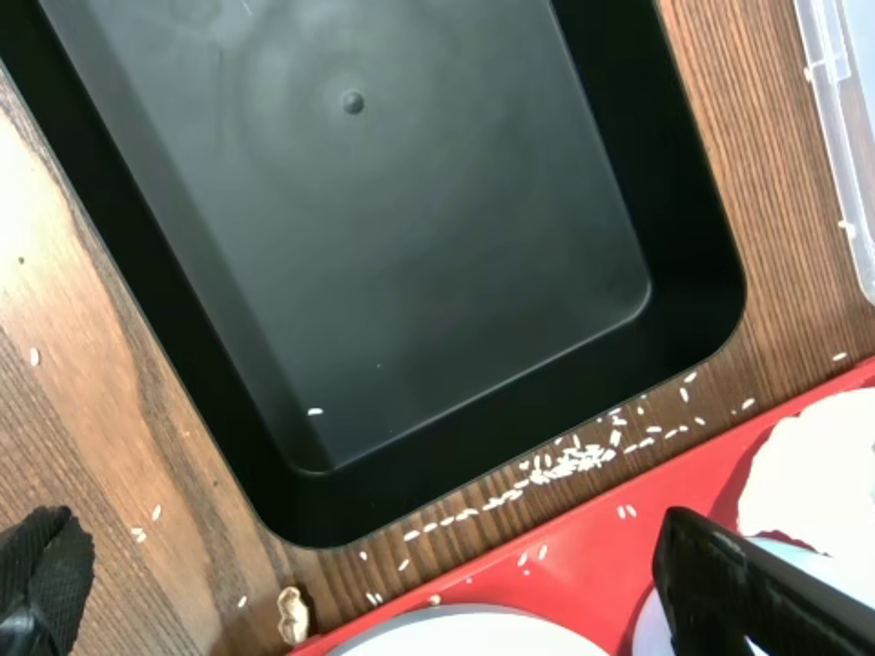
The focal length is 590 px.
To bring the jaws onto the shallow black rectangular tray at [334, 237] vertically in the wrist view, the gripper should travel 5 mm up.
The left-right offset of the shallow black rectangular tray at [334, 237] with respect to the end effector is 14 mm left.
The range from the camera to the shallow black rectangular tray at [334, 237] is 222 mm.
